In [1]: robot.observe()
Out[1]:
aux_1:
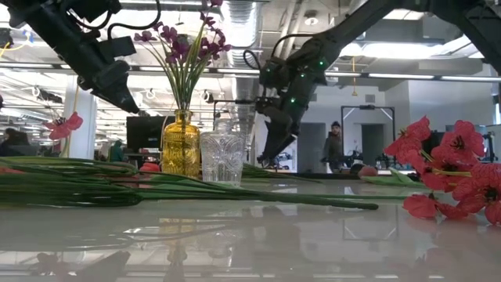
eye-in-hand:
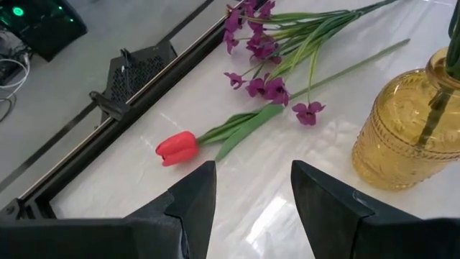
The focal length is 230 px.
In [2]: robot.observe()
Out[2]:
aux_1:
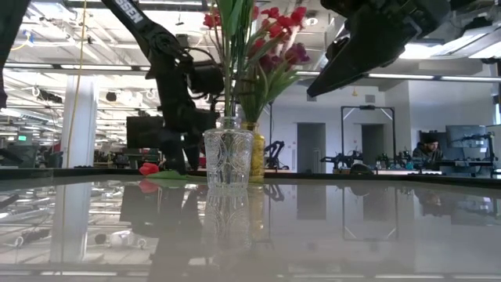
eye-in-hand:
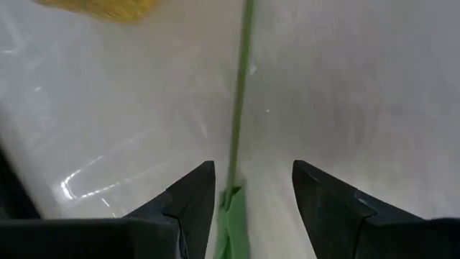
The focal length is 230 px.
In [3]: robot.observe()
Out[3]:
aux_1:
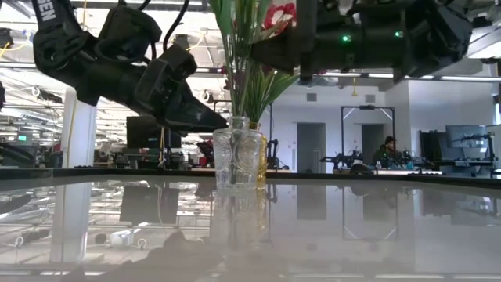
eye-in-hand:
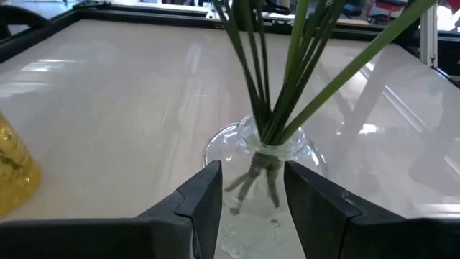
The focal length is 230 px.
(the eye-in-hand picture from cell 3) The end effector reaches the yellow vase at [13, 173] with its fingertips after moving 6.9 inches to the left, 1.3 inches down and 2.2 inches forward.
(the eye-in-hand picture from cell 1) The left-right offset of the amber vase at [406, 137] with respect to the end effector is 4.0 inches to the right.
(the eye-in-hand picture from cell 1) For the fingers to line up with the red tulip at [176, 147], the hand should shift 2.9 inches to the left.
